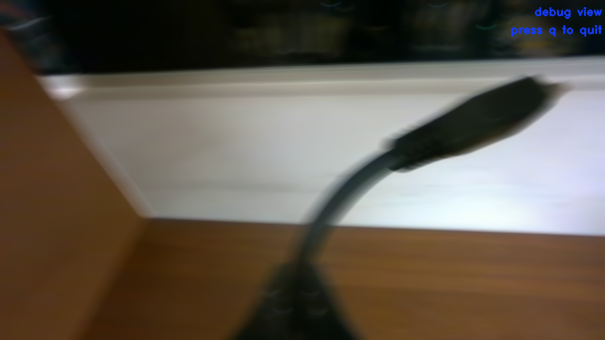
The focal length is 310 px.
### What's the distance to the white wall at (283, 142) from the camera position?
59.8 cm

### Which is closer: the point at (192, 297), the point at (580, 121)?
the point at (580, 121)

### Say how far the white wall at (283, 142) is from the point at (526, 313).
56.6 cm

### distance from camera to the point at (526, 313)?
57.6 cm

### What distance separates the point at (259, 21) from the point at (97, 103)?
34.6 cm

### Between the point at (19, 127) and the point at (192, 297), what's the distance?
44.5 cm

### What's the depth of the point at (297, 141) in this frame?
59.2 cm

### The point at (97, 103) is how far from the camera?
58.2 cm

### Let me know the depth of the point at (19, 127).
50.7 cm

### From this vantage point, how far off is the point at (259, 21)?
56.8 cm

